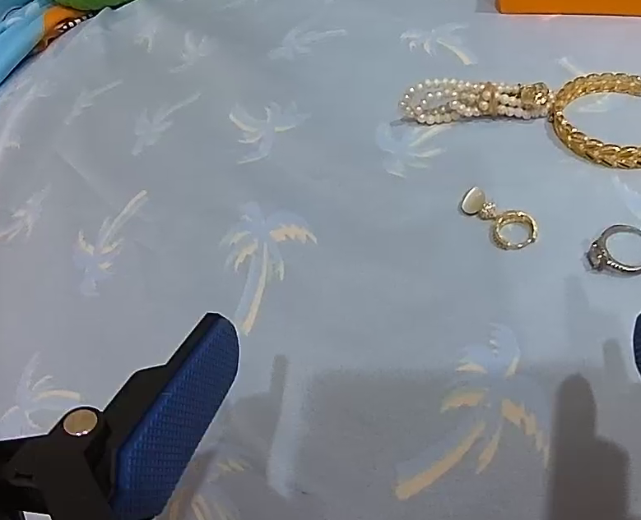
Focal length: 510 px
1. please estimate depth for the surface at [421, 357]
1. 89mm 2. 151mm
2.
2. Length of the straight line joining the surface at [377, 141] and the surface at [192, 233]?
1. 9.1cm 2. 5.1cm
1.
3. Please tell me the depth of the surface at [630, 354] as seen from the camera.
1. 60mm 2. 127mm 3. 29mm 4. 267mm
2.
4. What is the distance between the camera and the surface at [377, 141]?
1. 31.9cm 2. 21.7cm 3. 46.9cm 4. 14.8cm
2.
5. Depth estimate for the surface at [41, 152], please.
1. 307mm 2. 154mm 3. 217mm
1.
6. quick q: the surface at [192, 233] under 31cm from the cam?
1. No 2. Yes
2.
